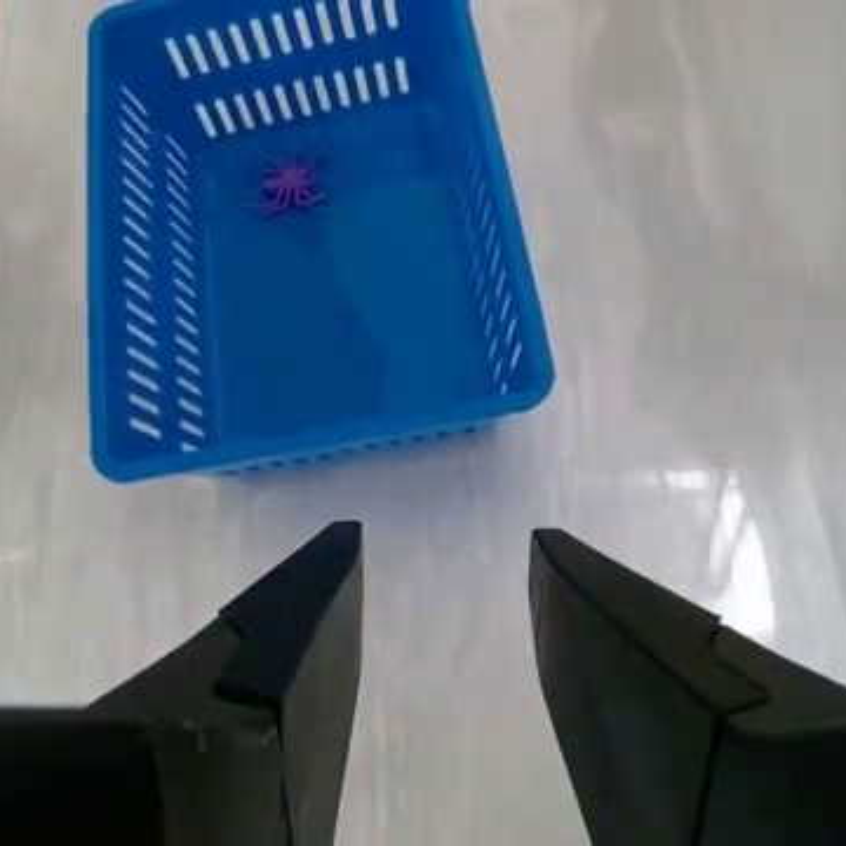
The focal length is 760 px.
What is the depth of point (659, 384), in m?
0.226
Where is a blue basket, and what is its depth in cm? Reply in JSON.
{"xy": [301, 236], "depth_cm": 26.2}
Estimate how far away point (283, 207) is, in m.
0.264
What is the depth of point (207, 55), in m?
0.245
